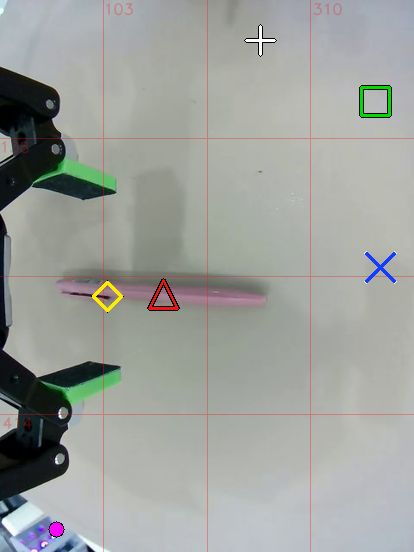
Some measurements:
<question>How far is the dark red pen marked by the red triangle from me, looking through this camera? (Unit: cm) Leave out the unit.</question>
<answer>17.0</answer>
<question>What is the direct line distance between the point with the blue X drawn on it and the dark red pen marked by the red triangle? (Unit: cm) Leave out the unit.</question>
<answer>11.2</answer>
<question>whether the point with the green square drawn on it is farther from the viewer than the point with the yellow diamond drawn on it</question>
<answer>Nope.</answer>
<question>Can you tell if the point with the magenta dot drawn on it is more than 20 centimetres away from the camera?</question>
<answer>Yep.</answer>
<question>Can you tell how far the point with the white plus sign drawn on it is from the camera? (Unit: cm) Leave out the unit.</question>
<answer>14.4</answer>
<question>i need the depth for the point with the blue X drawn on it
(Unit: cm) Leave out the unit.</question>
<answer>12.9</answer>
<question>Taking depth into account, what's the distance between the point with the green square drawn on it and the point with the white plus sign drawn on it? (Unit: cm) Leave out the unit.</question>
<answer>7.6</answer>
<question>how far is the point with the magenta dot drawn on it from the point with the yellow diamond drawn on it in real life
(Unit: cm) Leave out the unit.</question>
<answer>67.9</answer>
